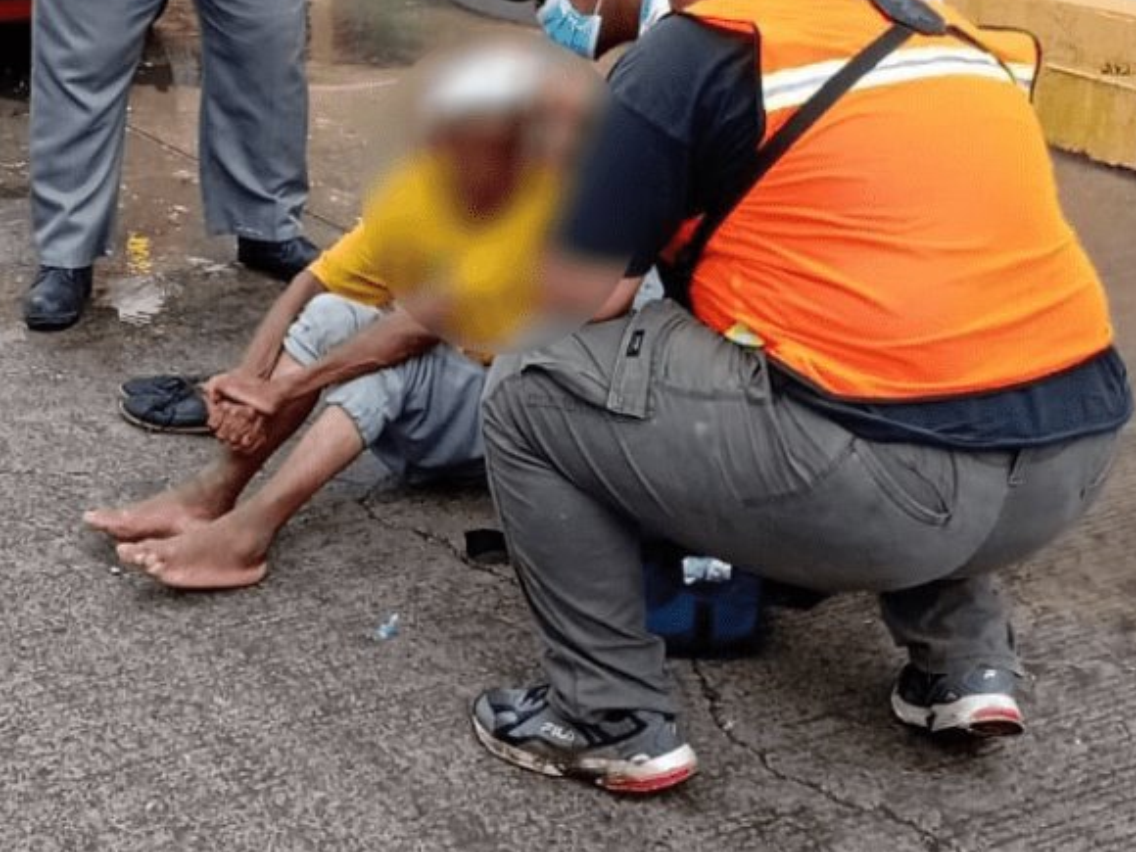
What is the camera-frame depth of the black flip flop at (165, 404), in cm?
431.6
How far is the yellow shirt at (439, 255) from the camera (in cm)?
303.7
